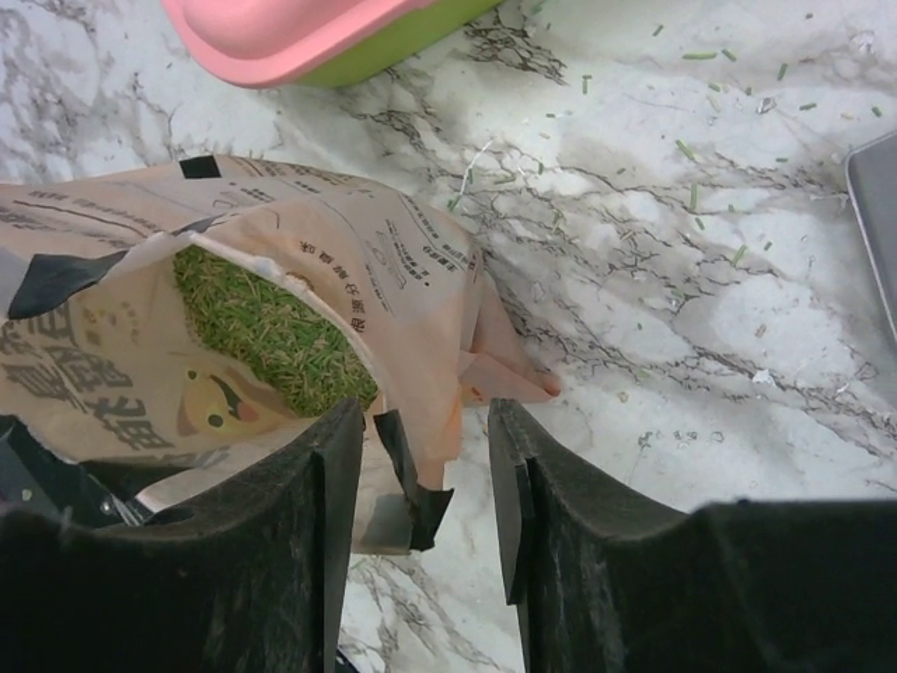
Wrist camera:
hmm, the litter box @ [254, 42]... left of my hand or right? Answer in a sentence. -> Relative to my fingers, the litter box is on my left.
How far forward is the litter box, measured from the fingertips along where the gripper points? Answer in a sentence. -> The remaining forward travel before the fingers are even with the litter box is 0.206 m.
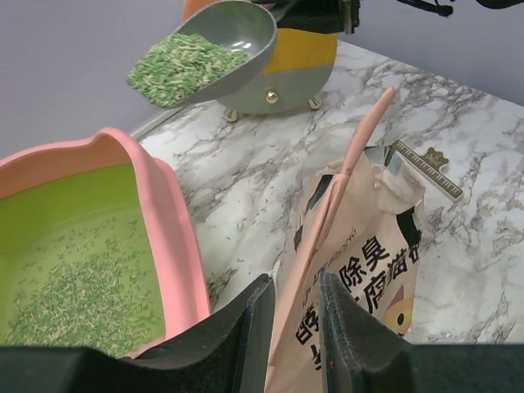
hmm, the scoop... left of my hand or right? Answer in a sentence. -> Relative to my fingers, the scoop is on my left.
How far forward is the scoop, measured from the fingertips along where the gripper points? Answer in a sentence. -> The remaining forward travel before the fingers are even with the scoop is 0.295 m.
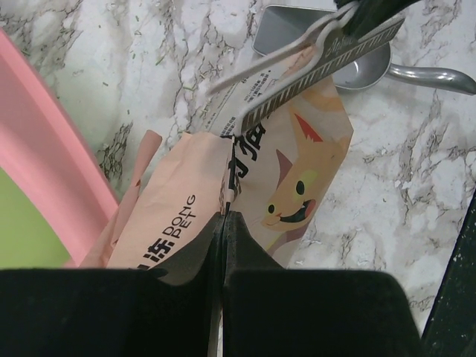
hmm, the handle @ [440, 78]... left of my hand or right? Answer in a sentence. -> Relative to my fingers, the handle @ [440, 78] is on my right.
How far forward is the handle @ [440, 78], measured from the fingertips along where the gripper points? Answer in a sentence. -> The remaining forward travel before the fingers are even with the handle @ [440, 78] is 0.177 m.
